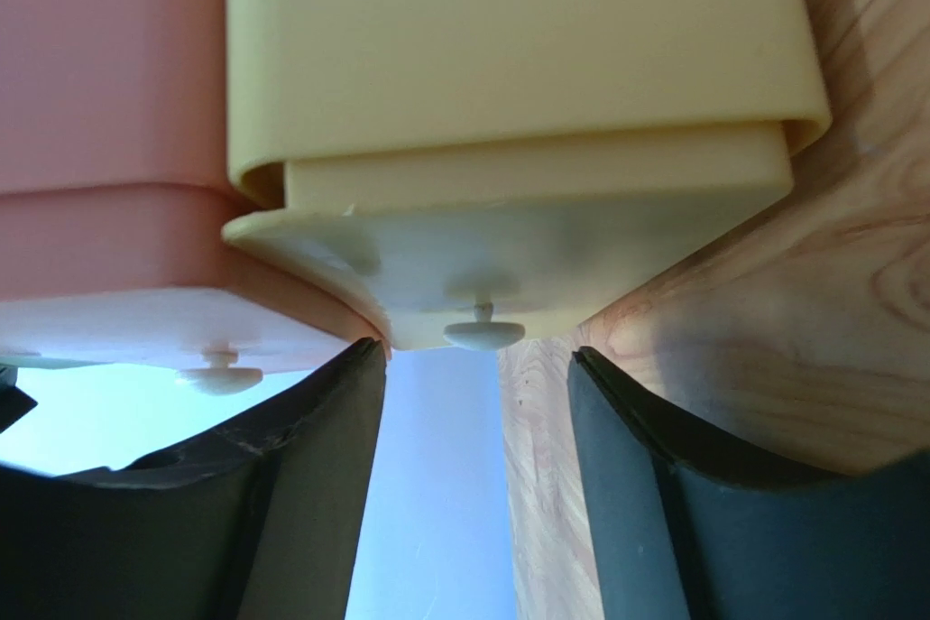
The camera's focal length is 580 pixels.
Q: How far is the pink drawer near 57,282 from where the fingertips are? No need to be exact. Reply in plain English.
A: The distance separating the pink drawer near 57,282 from the fingertips is 97 millimetres.
